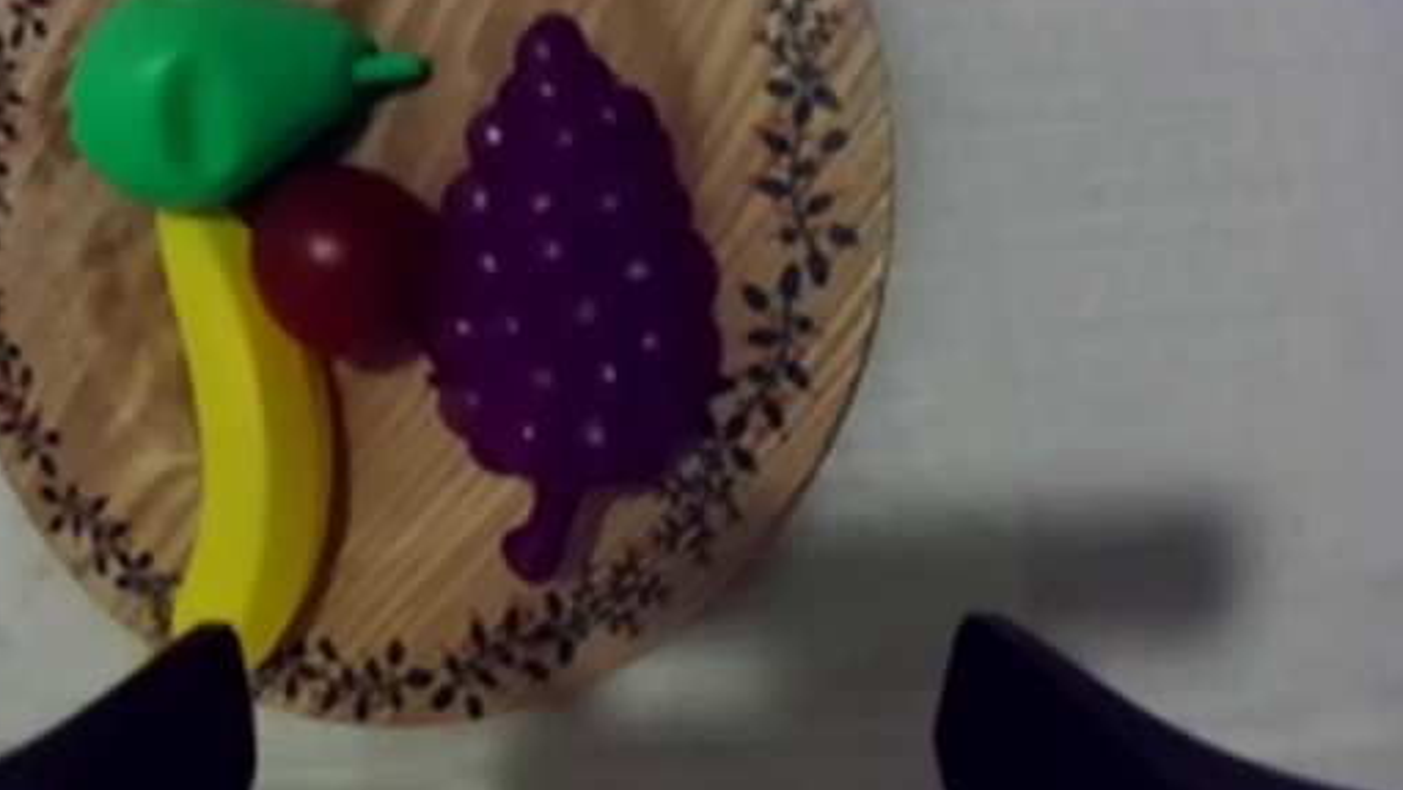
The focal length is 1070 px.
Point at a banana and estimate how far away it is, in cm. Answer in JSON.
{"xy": [259, 447], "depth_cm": 28.3}
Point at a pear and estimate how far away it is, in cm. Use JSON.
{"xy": [210, 92], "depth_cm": 25.8}
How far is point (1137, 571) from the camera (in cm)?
25.7
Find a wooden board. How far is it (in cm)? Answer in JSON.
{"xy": [815, 116], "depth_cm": 25.7}
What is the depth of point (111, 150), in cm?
26.2
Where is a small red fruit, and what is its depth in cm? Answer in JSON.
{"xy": [342, 260], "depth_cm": 26.5}
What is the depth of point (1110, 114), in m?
0.243
